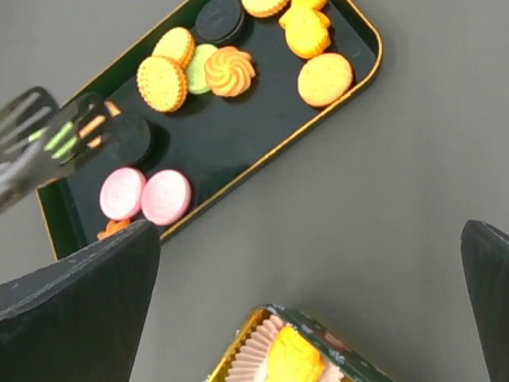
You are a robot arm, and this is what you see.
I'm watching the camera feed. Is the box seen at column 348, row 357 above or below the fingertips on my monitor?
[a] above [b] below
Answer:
[b]
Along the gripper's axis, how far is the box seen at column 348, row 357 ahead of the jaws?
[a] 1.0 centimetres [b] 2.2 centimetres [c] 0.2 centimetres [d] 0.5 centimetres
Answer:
[b]
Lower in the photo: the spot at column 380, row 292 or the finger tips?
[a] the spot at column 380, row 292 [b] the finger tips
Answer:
[a]
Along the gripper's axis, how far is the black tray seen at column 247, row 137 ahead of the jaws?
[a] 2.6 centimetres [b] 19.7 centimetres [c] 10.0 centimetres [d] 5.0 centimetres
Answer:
[b]
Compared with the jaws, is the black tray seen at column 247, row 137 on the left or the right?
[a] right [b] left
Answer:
[b]
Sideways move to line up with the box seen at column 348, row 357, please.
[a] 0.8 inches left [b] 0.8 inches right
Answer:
[b]
